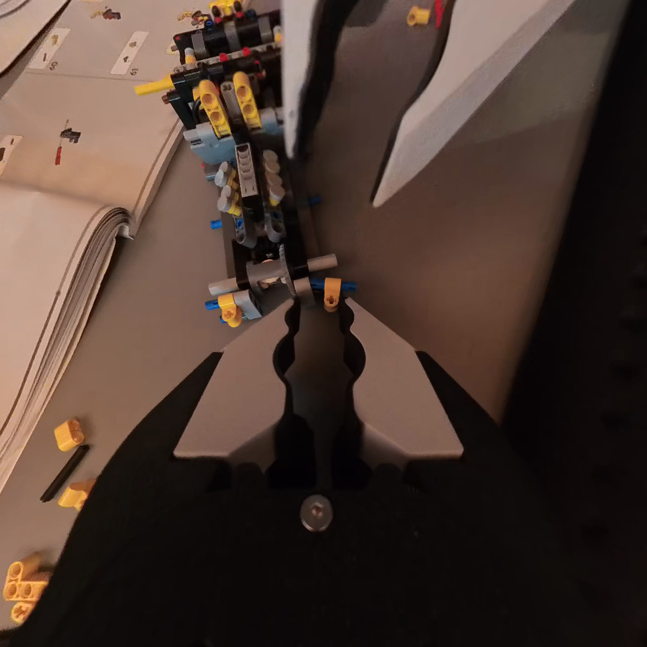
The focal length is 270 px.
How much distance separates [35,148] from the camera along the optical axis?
8.59 inches

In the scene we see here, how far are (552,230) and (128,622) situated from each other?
21.7 cm

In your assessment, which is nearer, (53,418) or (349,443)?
(349,443)

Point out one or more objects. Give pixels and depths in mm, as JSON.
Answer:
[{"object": "black axle", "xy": [64, 469], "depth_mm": 146}, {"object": "yellow connector", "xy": [331, 292], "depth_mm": 136}, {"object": "open instruction booklet", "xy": [70, 245], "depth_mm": 166}]

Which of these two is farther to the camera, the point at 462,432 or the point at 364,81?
the point at 364,81

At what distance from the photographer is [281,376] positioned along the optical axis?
0.295ft

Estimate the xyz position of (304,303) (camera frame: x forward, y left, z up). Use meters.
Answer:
(0.147, 0.011, 0.011)

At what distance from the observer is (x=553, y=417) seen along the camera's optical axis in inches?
4.56

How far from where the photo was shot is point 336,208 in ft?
0.576

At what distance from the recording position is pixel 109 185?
0.198m

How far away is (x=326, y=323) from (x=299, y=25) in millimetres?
116

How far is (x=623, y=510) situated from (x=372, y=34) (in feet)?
1.071

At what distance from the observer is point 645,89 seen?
0.495 ft

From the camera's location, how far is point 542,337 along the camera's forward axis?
132 mm

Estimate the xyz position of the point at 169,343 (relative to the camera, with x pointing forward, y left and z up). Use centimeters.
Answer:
(16.4, 9.3, -1.2)

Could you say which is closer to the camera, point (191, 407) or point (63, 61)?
point (191, 407)

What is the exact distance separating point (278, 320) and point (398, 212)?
0.111 m

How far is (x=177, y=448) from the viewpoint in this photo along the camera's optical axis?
6.4 centimetres
